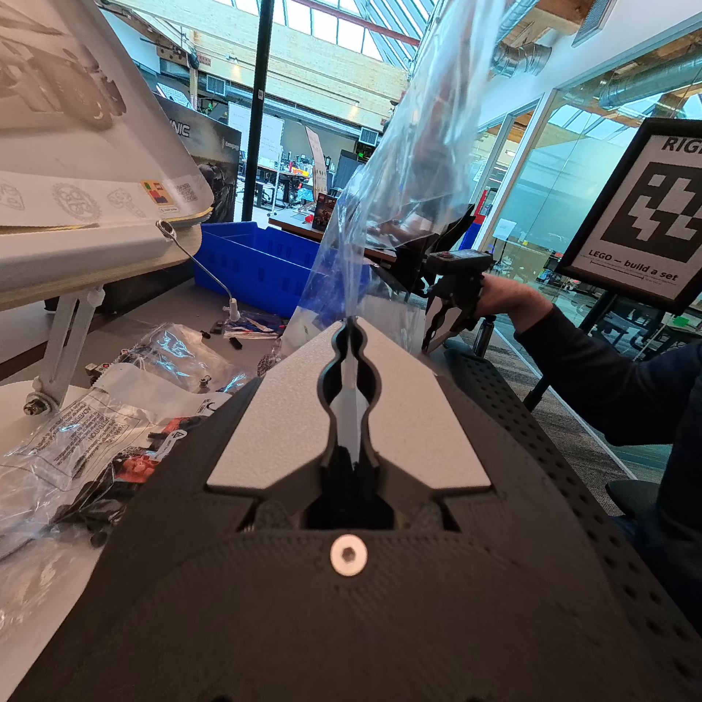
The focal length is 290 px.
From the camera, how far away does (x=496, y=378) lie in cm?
50.6

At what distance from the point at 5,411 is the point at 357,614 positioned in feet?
1.116

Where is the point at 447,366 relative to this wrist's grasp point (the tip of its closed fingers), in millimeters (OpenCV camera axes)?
(176, 44, 385)

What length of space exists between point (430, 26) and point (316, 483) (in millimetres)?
6588

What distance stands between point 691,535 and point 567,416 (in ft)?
7.035

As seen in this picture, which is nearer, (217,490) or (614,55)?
(217,490)

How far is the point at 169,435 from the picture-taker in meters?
0.245

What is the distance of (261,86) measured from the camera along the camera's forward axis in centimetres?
123.8

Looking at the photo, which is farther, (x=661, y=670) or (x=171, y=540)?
(x=661, y=670)

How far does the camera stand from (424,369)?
98 millimetres

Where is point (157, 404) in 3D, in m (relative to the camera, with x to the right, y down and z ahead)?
(-0.176, 0.049, 0.269)

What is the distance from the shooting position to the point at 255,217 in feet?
14.868

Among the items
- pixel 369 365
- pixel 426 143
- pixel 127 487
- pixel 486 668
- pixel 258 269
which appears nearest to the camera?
pixel 486 668

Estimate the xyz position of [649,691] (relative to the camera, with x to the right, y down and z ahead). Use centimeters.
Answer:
(4.0, 4.5, 3.9)

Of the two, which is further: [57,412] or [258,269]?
[258,269]

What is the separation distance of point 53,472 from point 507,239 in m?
4.854

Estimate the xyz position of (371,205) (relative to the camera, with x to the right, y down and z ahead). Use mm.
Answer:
(10, -69, 140)

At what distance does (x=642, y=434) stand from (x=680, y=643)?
0.324 meters

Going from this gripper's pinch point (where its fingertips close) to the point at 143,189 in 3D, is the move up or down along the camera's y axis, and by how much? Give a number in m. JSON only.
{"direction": "up", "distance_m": 0.087}

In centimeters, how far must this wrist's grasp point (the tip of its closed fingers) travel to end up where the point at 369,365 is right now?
5.5

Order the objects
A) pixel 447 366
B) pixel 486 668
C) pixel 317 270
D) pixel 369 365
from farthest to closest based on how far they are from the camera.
pixel 447 366 → pixel 317 270 → pixel 369 365 → pixel 486 668

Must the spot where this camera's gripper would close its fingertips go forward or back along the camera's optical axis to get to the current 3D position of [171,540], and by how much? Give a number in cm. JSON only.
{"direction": "back", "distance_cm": 9.7}

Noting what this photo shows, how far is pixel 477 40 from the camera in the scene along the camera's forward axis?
0.387 ft

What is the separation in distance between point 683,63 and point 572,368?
160.05 inches

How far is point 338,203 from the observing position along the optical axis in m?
0.157

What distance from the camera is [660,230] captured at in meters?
0.590

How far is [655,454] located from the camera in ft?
6.385
